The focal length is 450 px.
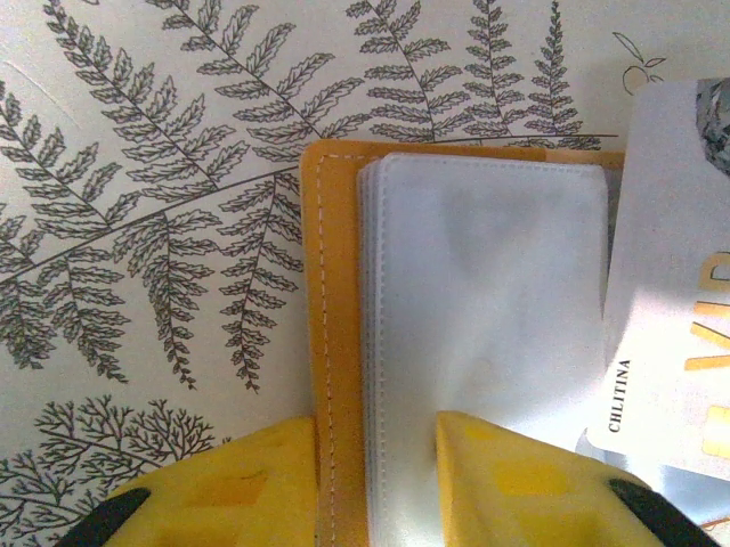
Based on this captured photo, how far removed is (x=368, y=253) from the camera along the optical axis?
8.6 centimetres

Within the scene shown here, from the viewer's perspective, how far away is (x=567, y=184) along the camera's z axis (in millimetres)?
98

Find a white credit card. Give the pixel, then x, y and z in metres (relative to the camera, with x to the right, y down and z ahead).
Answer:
[667,331], at (0.066, 0.013, 0.098)

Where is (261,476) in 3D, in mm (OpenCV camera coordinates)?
(-17, 32, 69)

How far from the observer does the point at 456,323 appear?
9.2cm

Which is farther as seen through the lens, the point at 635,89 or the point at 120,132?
the point at 635,89

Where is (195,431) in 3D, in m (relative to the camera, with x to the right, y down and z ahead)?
(-0.036, 0.032, 0.091)

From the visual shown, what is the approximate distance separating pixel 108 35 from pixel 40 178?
30 millimetres

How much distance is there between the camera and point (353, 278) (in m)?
0.087

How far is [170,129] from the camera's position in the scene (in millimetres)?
87

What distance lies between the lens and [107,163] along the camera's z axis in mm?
84

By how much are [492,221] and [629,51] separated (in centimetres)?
6.9

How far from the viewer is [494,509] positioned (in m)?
0.057

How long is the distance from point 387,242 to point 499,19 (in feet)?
0.213

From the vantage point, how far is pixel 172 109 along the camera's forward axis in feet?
0.285

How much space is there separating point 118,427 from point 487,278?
0.263ft
